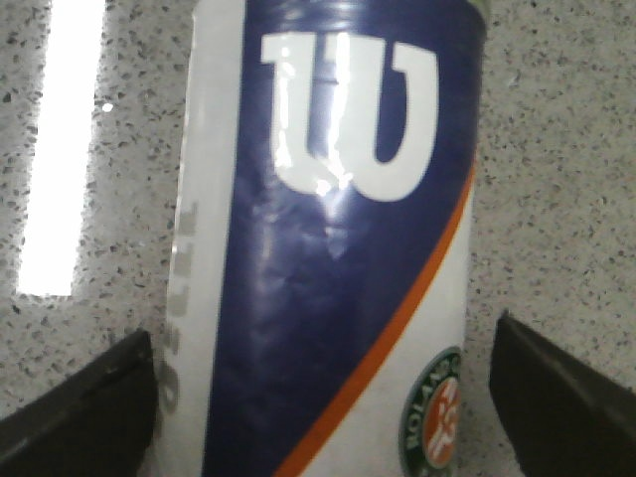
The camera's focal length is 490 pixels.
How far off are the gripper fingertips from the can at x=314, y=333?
About 40 millimetres.
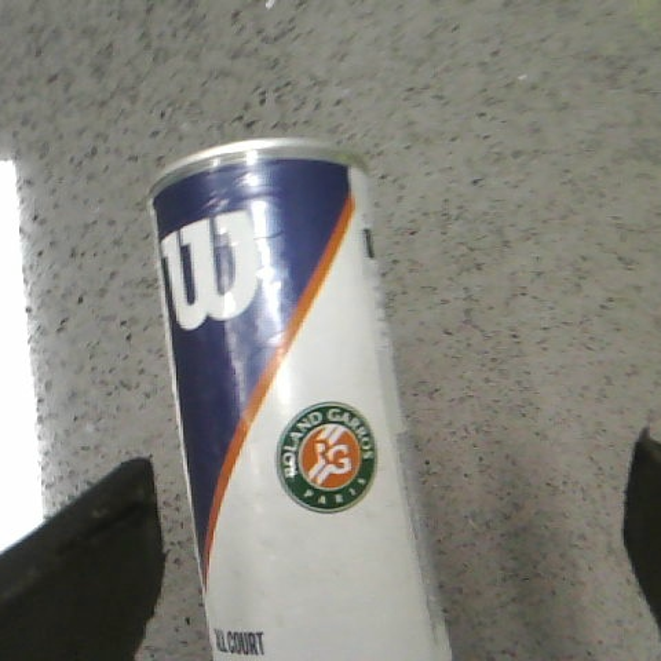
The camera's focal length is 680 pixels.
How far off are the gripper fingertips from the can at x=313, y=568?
About 80 millimetres.
